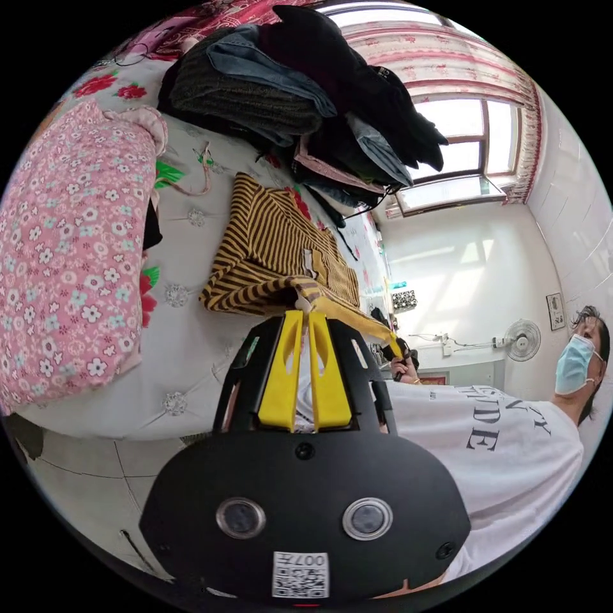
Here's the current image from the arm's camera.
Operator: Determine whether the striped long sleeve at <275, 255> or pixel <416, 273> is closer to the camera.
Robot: striped long sleeve at <275, 255>
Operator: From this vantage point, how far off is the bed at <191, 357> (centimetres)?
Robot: 20.7
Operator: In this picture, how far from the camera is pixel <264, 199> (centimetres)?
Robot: 35.5
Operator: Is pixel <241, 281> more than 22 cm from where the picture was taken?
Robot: yes
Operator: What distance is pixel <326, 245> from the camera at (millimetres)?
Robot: 650
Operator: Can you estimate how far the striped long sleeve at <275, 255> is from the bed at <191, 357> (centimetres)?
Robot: 27.2
